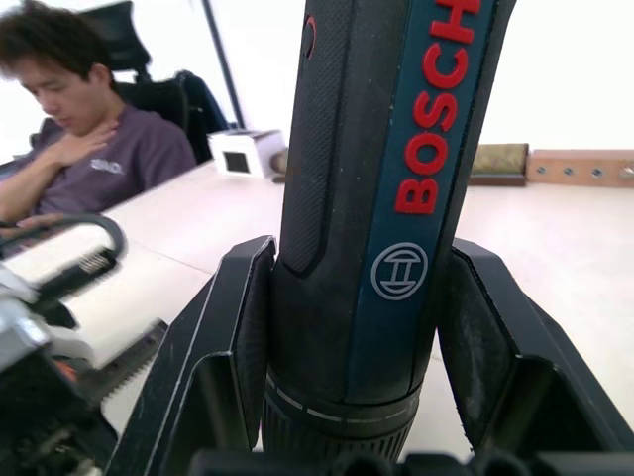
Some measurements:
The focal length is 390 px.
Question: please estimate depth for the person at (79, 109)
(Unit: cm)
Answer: About 88.9 cm

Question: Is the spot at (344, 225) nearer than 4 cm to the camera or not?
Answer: No

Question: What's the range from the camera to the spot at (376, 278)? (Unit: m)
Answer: About 0.069 m

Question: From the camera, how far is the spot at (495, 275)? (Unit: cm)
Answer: About 7.2 cm

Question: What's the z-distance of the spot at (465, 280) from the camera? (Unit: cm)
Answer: About 7.4 cm

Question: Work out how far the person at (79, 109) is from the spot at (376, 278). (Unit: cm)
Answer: About 103.3 cm

